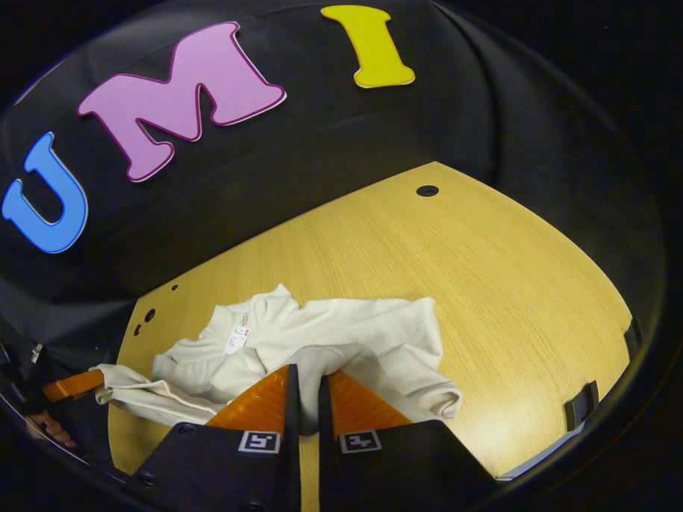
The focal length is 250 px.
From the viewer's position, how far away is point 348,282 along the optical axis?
0.420 m

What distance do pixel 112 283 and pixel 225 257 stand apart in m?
0.365

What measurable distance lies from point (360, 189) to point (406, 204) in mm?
172

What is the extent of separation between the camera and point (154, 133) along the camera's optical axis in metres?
0.290

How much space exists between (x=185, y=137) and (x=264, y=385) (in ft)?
1.582

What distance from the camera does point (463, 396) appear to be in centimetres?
21.3

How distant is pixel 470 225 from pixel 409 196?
0.617 ft

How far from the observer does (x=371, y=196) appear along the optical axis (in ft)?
2.026

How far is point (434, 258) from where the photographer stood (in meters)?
0.400

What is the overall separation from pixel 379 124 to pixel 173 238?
0.595m

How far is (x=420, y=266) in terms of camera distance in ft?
1.300

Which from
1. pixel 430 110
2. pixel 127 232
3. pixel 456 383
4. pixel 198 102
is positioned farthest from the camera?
pixel 430 110

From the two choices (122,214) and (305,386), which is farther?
(122,214)

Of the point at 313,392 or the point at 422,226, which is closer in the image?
the point at 313,392

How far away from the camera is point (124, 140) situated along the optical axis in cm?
26.3

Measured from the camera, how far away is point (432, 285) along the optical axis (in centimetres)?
35.9

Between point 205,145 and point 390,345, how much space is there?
0.510 metres

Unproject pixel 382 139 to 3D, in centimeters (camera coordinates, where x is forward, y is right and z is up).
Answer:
(52.0, 11.2, 32.0)

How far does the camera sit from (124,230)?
385 millimetres

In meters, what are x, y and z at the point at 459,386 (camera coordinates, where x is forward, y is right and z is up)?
(0.227, 0.154, -0.174)

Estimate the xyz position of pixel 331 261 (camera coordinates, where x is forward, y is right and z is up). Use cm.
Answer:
(47.3, -1.9, -1.2)

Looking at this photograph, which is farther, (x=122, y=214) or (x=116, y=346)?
(x=116, y=346)

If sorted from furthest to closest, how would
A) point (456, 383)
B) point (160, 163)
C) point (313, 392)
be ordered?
point (160, 163)
point (456, 383)
point (313, 392)
